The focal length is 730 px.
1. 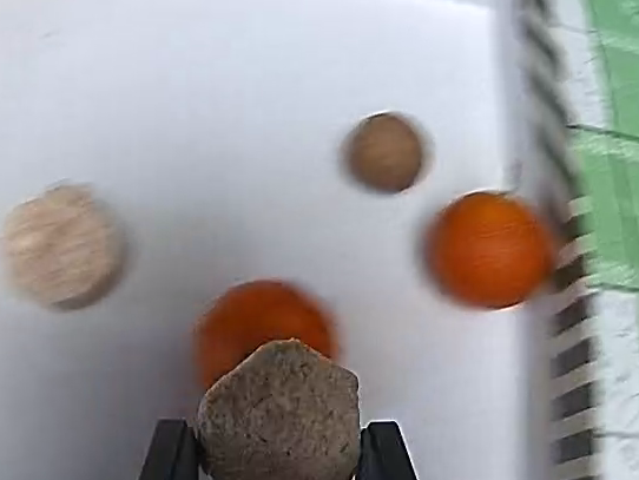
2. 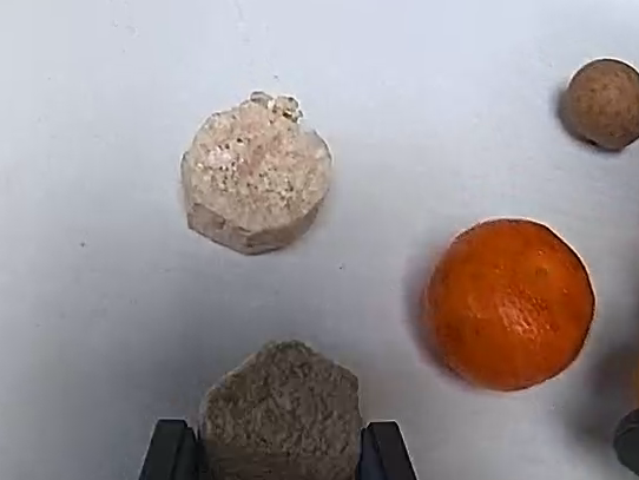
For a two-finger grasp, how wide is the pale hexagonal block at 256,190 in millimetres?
about 31 millimetres
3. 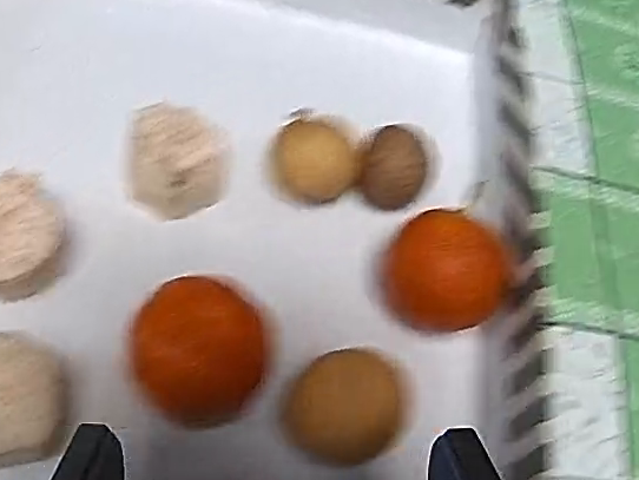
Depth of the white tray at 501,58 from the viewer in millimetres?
about 221 millimetres
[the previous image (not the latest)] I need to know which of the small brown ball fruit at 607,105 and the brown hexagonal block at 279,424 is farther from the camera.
the small brown ball fruit
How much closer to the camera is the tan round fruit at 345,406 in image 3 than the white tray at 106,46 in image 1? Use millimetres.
60 millimetres
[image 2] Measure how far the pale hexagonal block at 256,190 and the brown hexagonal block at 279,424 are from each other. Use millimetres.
about 46 millimetres
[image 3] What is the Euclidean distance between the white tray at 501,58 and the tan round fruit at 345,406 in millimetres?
about 133 millimetres
